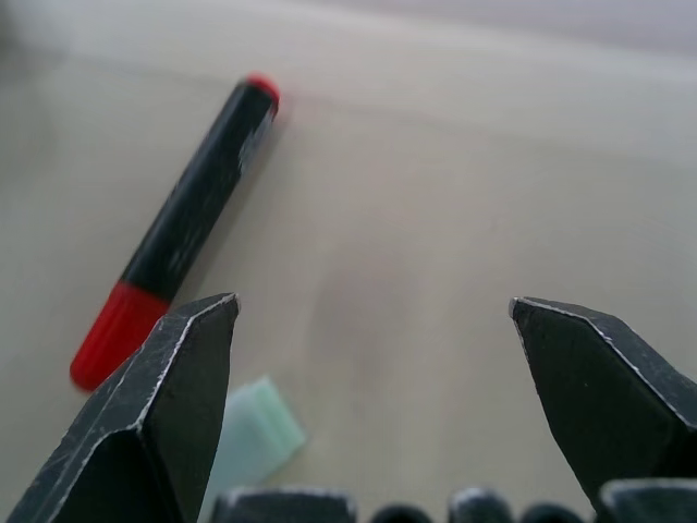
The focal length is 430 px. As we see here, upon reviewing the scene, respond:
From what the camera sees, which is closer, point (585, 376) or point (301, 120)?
point (585, 376)

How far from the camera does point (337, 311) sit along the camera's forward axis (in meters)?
0.146

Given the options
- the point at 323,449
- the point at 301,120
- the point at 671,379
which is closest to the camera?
the point at 671,379

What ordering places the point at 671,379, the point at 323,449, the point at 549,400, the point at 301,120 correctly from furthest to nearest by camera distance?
the point at 301,120
the point at 323,449
the point at 549,400
the point at 671,379

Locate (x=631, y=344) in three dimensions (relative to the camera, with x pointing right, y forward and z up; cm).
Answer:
(4.6, 6.9, -1.3)

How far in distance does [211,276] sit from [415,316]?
72mm

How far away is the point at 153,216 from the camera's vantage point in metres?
0.160

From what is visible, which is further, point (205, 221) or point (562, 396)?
point (205, 221)

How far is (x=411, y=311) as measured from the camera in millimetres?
145

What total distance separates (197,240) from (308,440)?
0.078m

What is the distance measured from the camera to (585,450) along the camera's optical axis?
2.88 inches

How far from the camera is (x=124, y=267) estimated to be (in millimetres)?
151

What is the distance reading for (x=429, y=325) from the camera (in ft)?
0.465

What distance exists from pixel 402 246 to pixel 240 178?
6.8cm

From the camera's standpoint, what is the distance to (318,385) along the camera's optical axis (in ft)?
0.446

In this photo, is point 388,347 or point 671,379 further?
point 388,347

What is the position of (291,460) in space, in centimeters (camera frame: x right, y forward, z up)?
(-1.5, 12.7, -5.9)

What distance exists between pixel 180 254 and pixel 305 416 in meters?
0.069

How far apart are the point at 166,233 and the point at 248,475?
82 mm

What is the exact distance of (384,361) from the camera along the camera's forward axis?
138 mm

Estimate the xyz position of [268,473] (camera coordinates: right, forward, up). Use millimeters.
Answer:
(-22, 126, -62)

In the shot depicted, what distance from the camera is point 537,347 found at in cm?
9.0
